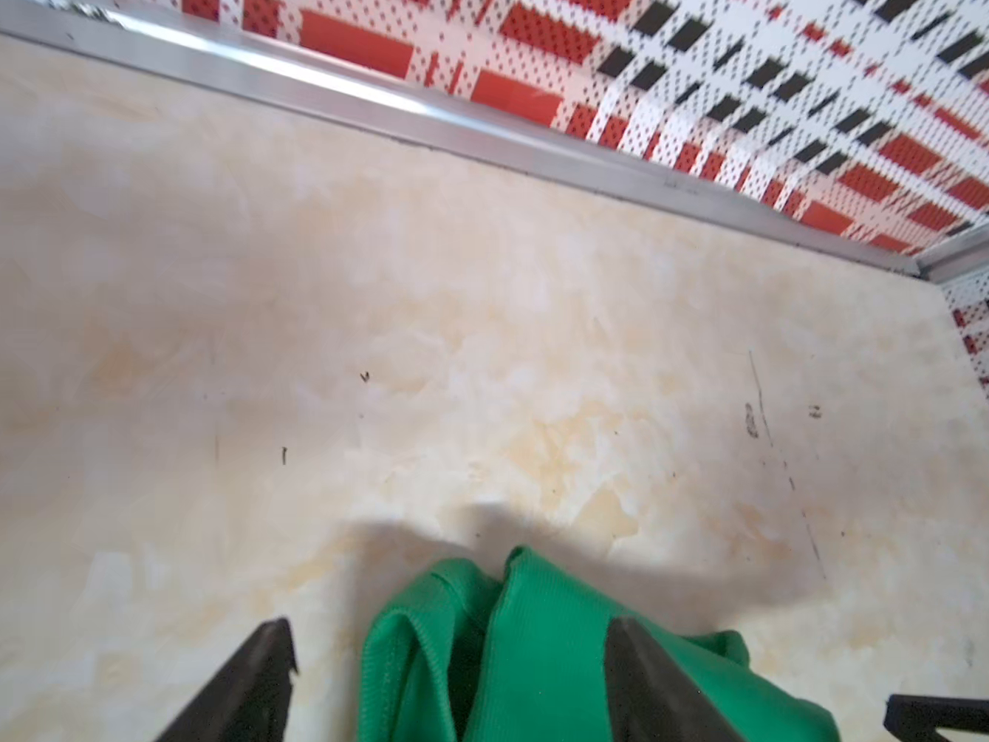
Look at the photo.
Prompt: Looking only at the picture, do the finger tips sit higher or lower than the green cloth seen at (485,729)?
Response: higher

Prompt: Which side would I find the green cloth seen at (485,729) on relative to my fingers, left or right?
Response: right

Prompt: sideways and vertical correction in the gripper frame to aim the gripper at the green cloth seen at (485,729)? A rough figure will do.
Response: 0.01 m right / 0.09 m down

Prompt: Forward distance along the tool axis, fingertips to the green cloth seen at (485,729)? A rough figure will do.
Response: 0.04 m

